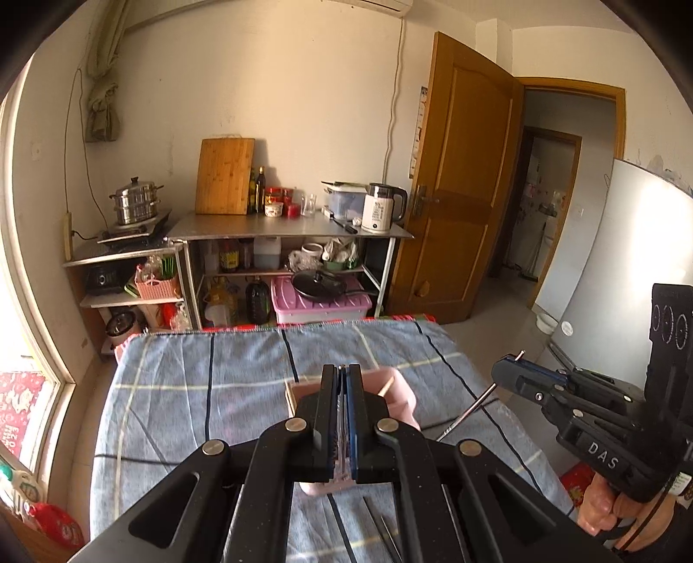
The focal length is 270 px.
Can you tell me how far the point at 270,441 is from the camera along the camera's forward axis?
72 millimetres

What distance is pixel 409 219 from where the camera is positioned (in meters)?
1.39

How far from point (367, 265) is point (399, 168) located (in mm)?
694

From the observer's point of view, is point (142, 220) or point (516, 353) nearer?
point (142, 220)

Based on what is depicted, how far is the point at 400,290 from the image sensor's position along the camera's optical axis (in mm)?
1657

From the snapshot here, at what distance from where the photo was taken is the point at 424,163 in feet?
4.05

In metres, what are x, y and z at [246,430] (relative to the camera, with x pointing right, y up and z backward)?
(-0.152, -0.199, -0.365)

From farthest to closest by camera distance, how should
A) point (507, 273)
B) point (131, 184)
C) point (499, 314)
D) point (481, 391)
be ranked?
point (507, 273)
point (499, 314)
point (131, 184)
point (481, 391)

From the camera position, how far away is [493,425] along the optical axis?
1.351ft

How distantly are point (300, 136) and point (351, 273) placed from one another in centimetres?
90.9

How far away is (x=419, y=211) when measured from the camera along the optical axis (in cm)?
138.2

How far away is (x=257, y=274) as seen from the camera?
149.3 cm

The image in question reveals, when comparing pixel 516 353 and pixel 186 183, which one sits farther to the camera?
pixel 516 353

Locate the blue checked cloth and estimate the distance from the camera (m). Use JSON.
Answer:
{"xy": [182, 389], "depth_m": 0.404}

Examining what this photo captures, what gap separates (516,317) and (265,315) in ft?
7.57

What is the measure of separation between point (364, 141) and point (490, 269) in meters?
2.35

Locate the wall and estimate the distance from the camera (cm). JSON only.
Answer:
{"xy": [282, 87], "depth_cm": 110.1}

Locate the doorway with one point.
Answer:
[558,203]

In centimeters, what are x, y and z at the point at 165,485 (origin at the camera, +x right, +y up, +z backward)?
(-4.9, -5.0, -4.7)

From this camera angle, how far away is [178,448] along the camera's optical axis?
307mm
